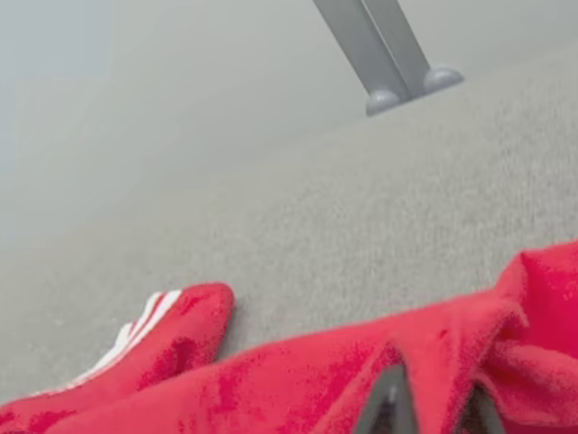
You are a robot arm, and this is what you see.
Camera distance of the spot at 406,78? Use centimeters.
~75 cm.
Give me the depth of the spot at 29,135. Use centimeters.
~94 cm.
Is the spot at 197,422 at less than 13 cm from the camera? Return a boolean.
False
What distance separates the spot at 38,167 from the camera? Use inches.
~38 in.
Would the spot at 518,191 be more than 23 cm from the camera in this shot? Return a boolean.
True
